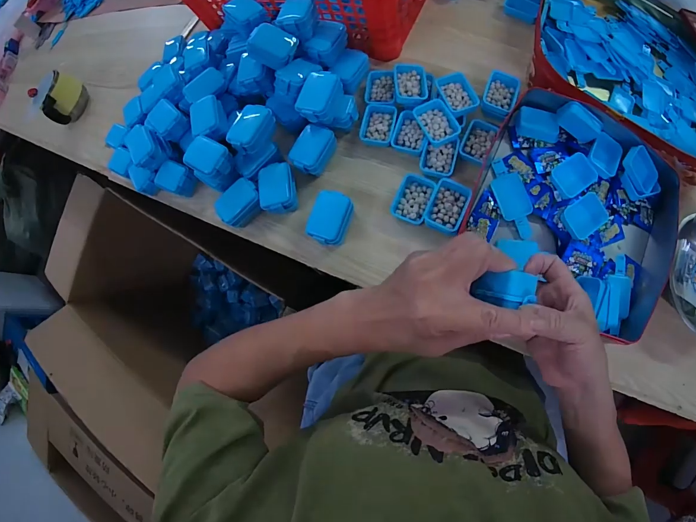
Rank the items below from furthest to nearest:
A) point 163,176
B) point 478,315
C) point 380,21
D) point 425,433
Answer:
point 163,176
point 380,21
point 425,433
point 478,315

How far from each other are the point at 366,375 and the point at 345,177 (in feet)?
0.815

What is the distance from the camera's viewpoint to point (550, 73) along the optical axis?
35.6cm

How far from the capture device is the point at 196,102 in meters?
0.430

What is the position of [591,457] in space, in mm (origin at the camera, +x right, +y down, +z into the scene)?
(231, 189, 255)

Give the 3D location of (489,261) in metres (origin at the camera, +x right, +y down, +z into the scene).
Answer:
(0.090, -0.001, 0.220)

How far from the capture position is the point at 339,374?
1.510 feet

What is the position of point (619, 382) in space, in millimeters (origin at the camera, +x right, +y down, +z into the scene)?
(343, 152, 347)

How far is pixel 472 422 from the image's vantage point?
0.991ft

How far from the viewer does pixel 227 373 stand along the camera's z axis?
31.0cm

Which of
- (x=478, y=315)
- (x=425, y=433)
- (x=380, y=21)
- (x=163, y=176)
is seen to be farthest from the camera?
(x=163, y=176)

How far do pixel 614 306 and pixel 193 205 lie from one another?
1.853ft

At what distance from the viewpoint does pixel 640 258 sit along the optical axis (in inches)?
14.39

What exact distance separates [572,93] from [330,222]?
34.1cm

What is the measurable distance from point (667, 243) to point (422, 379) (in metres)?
0.360

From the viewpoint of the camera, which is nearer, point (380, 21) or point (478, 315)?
point (478, 315)

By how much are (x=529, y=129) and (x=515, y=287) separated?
0.276 metres

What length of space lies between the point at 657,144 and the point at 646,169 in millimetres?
39

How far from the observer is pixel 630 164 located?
0.340 metres

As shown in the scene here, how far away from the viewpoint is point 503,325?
21.6 cm

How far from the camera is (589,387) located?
9.13 inches

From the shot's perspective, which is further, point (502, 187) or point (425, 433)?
point (502, 187)

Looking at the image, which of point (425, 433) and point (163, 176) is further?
point (163, 176)
